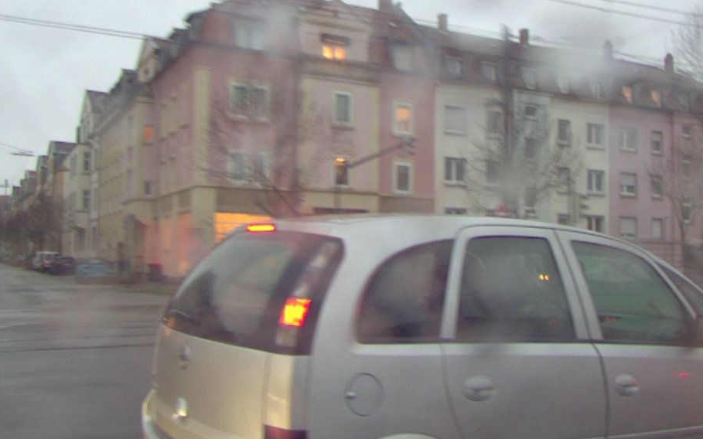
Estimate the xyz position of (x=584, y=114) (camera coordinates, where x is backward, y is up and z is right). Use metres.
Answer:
(-53.51, 7.02, 16.25)

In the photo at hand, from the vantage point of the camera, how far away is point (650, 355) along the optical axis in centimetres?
386

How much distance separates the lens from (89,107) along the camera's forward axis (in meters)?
72.6

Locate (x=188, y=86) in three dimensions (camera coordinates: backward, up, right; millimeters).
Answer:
(-41802, 6978, -8957)

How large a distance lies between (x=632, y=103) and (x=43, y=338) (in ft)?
172

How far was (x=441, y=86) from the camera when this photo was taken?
157 feet

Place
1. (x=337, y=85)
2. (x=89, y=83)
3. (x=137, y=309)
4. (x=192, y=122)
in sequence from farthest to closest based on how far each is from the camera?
1. (x=89, y=83)
2. (x=337, y=85)
3. (x=192, y=122)
4. (x=137, y=309)

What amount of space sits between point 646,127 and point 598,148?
506 cm

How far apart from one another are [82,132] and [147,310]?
79953mm

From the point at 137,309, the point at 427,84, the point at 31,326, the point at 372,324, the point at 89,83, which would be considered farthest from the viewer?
the point at 89,83

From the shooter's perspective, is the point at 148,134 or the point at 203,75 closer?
the point at 203,75

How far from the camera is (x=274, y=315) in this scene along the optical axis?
2.68 meters

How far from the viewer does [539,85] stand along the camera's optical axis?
50954 mm

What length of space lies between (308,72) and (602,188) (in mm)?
23858

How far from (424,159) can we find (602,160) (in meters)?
15.0

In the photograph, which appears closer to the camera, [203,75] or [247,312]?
[247,312]

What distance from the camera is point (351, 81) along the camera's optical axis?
43703 millimetres

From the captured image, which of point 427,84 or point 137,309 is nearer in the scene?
point 137,309

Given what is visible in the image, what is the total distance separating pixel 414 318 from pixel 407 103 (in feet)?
146

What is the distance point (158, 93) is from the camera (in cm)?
4779

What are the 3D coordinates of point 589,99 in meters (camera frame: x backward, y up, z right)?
(-53.76, 8.08, 16.66)

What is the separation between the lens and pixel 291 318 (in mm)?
2789

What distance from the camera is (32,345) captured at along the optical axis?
31.5 feet
